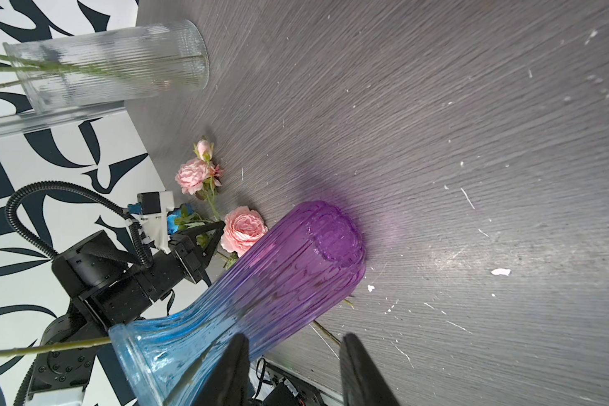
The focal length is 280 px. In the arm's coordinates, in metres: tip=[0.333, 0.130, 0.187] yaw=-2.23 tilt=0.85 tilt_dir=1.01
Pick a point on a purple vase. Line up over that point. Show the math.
Purple vase: at (301, 268)
Going straight down, the gripper lands at: (478, 173)
Offset right in the picture ≈ -0.095 m
Offset up in the picture ≈ -0.104 m
Picture right, in the arm's axes = (cos(yaw), sin(yaw)) = (cos(-2.23), sin(-2.23)) = (-0.612, -0.790)
Picture up, in the arm's axes = (-sin(yaw), cos(yaw)) = (0.790, -0.612)
Move = offset right × picture right + offset up × picture up = -0.095 × (-0.612, -0.790) + (-0.104) × (0.790, -0.612) = (-0.024, 0.139) m
Goal = tip + move = (0.333, 0.130) + (-0.024, 0.139) = (0.309, 0.269) m
Distance to move = √((-0.024)² + 0.139²) = 0.141 m
Lined up to begin with (within 0.02 m)? 0.141 ≥ 0.02, so no
